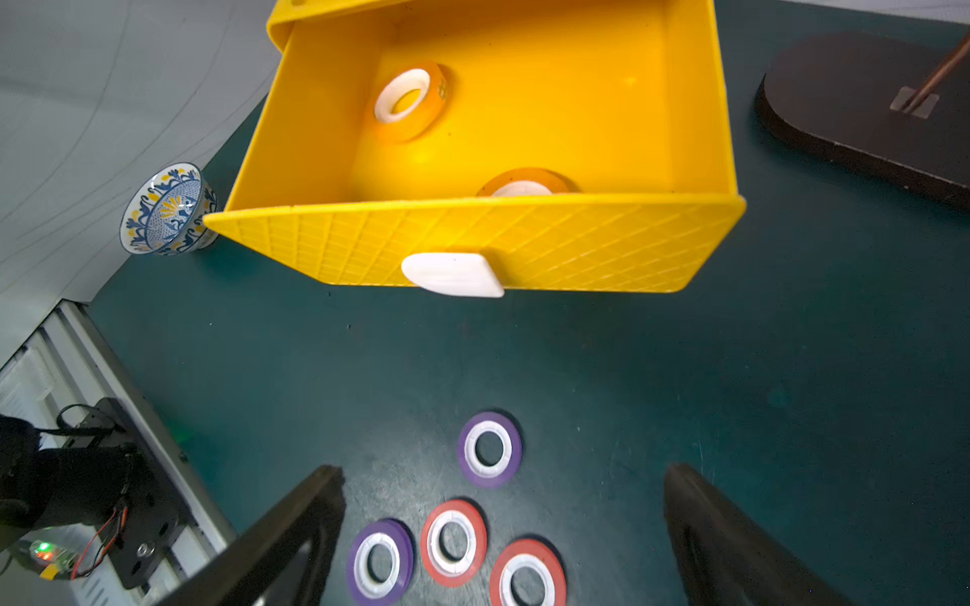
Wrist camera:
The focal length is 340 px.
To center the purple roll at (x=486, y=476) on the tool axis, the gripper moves 0.008 m to the left and 0.154 m down.
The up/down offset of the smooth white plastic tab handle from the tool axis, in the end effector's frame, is 0.040 m up.
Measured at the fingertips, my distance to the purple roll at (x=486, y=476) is 0.197 m.
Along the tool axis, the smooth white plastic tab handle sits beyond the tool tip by 0.052 m.
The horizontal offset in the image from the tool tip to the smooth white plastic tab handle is 0.017 m to the left.
